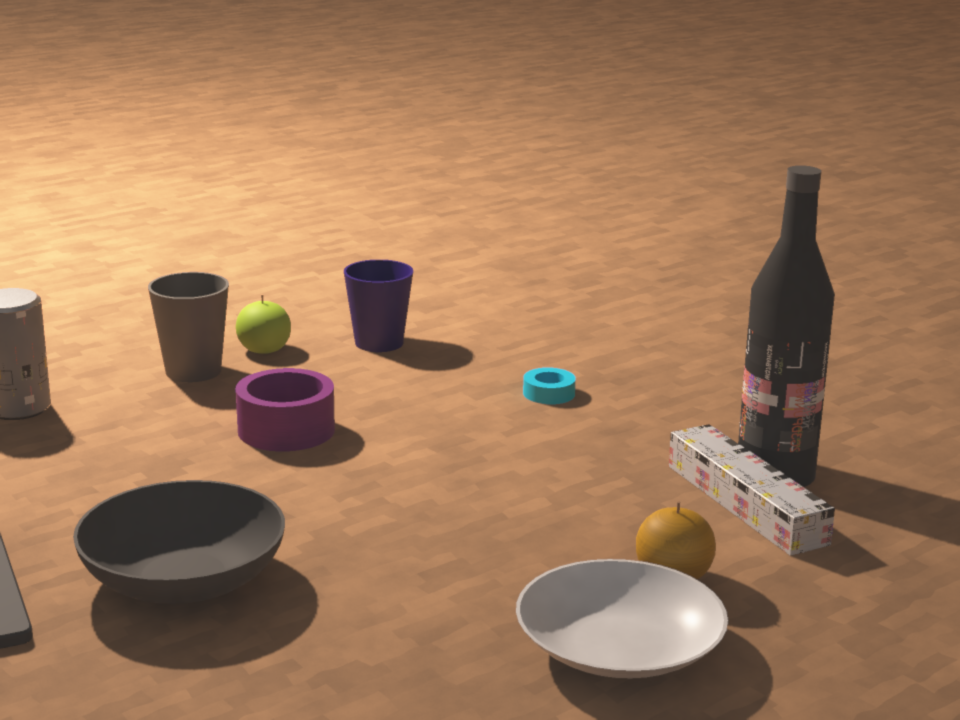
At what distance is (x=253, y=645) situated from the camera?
125.0cm

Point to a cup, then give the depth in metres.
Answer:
(378,302), 1.782 metres

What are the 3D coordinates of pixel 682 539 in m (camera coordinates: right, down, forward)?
(0.166, 0.147, 1.313)

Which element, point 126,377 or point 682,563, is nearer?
point 682,563

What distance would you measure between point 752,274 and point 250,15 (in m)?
1.984

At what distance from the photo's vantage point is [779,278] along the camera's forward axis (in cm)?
144.7

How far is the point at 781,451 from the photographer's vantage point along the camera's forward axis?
4.909ft

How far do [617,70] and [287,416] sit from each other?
184.3 cm

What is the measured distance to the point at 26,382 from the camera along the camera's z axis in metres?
1.616

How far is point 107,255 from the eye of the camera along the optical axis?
2.113 m

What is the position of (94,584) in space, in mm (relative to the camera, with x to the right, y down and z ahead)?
(-321, 187, 1332)

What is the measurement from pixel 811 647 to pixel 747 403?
307 mm

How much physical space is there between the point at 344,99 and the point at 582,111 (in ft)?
1.445

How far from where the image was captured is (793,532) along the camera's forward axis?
138.6cm

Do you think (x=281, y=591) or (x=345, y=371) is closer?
(x=281, y=591)

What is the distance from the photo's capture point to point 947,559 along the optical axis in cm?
139.3

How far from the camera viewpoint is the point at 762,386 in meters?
1.482

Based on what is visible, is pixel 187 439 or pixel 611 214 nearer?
pixel 187 439
